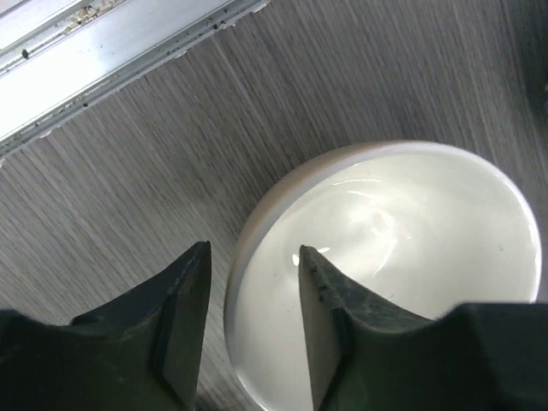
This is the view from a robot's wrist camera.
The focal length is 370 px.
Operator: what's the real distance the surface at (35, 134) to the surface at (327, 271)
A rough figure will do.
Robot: 13 centimetres
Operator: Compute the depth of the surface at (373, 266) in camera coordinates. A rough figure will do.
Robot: 19 centimetres
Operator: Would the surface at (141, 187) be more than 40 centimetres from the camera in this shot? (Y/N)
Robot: N
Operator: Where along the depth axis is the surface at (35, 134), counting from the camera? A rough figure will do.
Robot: 15 centimetres
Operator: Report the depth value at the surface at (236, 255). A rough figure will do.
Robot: 13 centimetres
